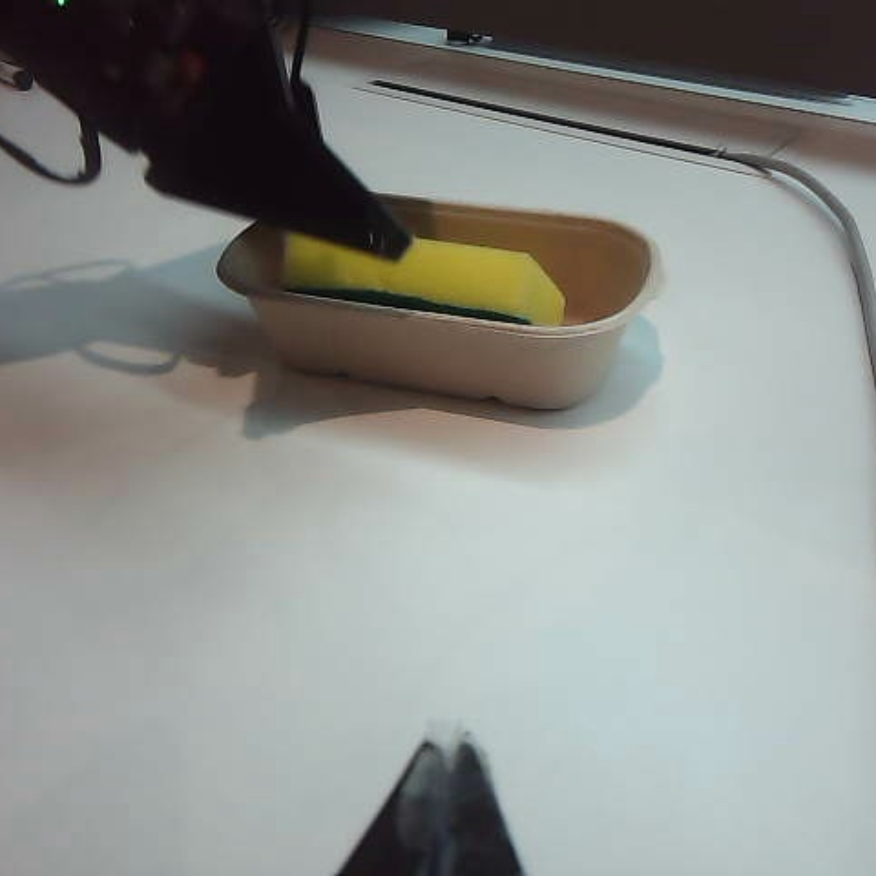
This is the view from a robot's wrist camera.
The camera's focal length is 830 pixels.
Input: how far is the sponge @ [442, 278] away from the gripper tips
Answer in m. Return JSON.
Output: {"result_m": 0.263}
